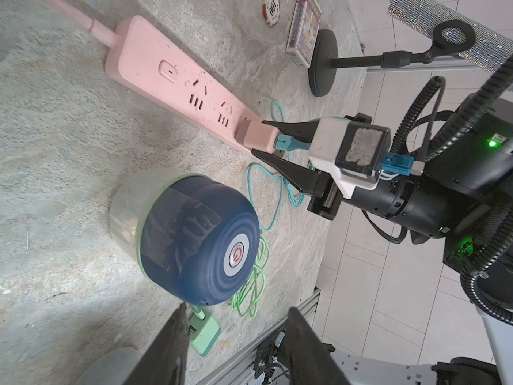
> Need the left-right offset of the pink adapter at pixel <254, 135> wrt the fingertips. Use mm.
18 millimetres right or so.
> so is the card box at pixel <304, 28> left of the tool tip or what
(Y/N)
N
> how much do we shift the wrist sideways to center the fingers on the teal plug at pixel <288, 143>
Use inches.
2.2 inches right.
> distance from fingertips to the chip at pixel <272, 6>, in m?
0.352 metres in a straight line.
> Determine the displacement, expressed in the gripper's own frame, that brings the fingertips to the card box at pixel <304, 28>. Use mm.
It's 103 millimetres right, 109 millimetres up and 370 millimetres forward.
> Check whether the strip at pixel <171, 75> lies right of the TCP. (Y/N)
N
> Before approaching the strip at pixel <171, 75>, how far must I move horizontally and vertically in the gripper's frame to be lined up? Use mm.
Aligning the claw with the strip at pixel <171, 75> in the gripper frame takes 55 millimetres left and 67 millimetres up.
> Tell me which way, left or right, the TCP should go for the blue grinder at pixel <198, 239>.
Confirmed: left.
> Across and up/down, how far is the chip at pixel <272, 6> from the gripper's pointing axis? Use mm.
To line the gripper up with the chip at pixel <272, 6> in its own frame, it should move 46 millimetres right and 130 millimetres up.
